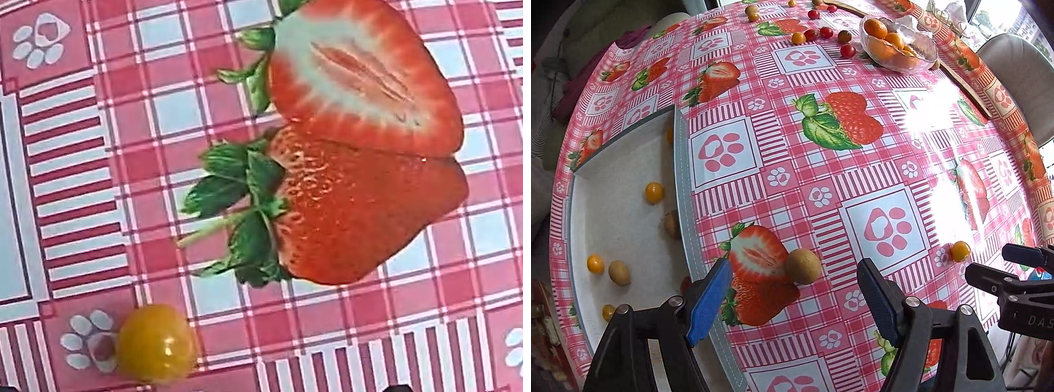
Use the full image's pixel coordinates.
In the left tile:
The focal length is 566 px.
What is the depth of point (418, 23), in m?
0.148
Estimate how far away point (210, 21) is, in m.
0.157
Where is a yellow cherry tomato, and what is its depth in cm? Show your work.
Position in the image: (156, 345)
Edge pixels: (115, 344), (197, 344)
Span in pixels = 197 − 115 = 82 px
Actual span ≈ 2.1 cm
Depth = focal length × actual span / span in pixels = 566 × 2.1 / 82 = 14.5 cm
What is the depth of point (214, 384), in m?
0.155
